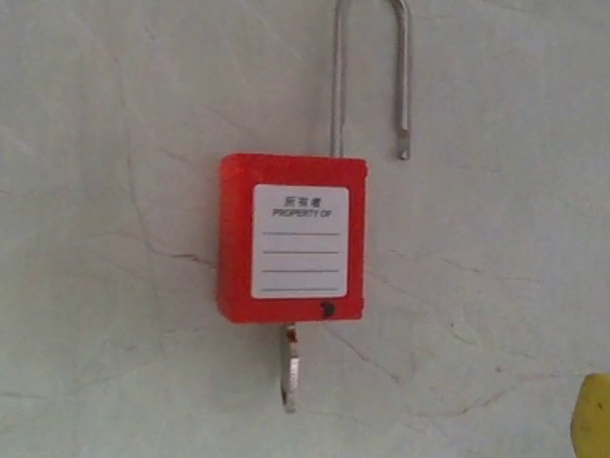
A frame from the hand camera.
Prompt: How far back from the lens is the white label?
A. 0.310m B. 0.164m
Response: B.

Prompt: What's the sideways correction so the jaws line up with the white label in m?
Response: right 0.009m

